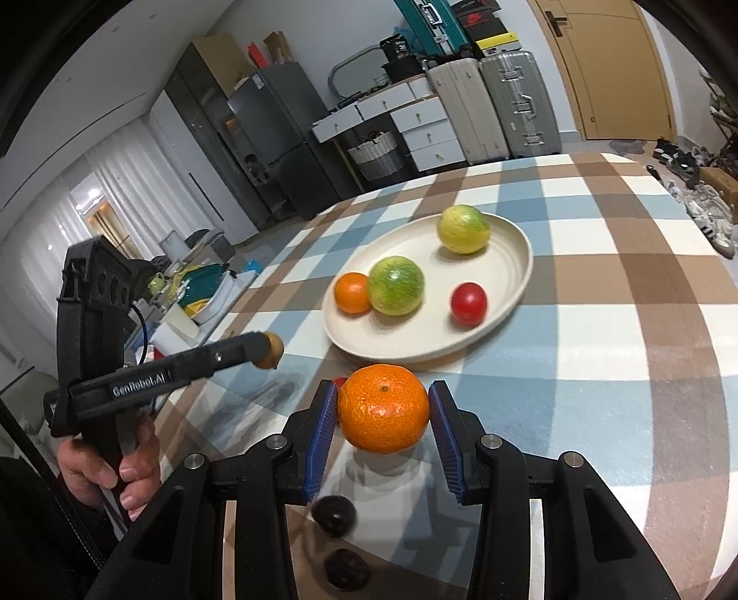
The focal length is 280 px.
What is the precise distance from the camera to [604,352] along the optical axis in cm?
14.1

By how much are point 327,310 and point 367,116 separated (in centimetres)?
187.1

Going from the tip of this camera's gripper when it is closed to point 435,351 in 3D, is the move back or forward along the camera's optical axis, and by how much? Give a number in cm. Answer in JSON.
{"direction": "forward", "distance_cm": 4.6}

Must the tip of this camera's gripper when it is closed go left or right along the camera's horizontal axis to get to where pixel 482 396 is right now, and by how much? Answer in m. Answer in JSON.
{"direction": "right", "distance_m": 0.062}

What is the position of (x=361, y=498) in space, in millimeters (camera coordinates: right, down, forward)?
(-13, 110, 150)

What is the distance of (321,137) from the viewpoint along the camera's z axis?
1.763 metres

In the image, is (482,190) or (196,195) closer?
(482,190)

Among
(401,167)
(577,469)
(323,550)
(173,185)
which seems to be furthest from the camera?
(173,185)

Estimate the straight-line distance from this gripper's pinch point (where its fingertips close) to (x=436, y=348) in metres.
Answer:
0.059

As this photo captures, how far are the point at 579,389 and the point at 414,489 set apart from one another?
11.4 centimetres

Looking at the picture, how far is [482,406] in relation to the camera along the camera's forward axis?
162mm

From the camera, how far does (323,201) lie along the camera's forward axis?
2261 millimetres

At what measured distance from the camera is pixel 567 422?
0.128 meters

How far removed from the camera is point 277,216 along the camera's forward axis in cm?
277.3

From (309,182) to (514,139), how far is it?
5.378ft

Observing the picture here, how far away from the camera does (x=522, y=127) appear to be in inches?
48.33

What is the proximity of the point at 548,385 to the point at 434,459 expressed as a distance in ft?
0.271

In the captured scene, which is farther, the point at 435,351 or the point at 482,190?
the point at 482,190

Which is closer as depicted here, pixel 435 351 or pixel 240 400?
pixel 435 351

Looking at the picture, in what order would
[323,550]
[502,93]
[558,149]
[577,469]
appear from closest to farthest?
1. [577,469]
2. [323,550]
3. [502,93]
4. [558,149]

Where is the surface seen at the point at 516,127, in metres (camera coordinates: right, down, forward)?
(0.789, -1.133, 1.251)

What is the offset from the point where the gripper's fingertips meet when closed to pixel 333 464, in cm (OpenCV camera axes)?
(-3.5, 6.4, 4.7)

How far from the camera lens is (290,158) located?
1.992m

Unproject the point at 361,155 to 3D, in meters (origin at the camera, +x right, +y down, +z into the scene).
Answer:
(-0.153, -1.181, 1.797)

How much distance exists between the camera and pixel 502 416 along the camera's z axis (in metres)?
0.151

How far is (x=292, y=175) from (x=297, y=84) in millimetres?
846

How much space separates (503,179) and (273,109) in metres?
2.162
